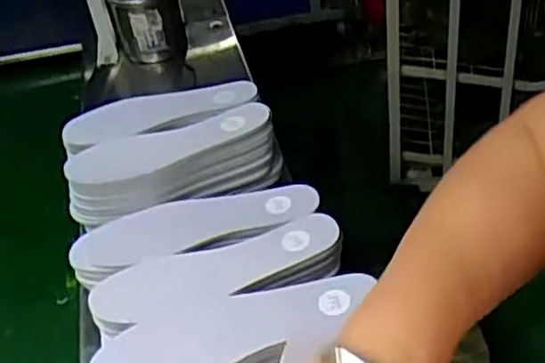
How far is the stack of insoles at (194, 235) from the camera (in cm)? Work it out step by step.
Endpoints: (70, 266), (314, 188)
Actual span ≈ 25.8 cm
Span in the image = √((314 − 70)² + (266 − 188)²) = 256 px
Focal length ≈ 700 px
Depth = focal length × actual span ÷ span in the image = 700 × 25.8 ÷ 256 = 70.5 cm
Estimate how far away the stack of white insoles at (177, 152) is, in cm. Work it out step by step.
Endpoints: (64, 174), (273, 128)
Actual span ≈ 23.8 cm
Span in the image = √((273 − 64)² + (174 − 128)²) = 214 px
Depth = focal length × actual span ÷ span in the image = 700 × 23.8 ÷ 214 = 77.9 cm
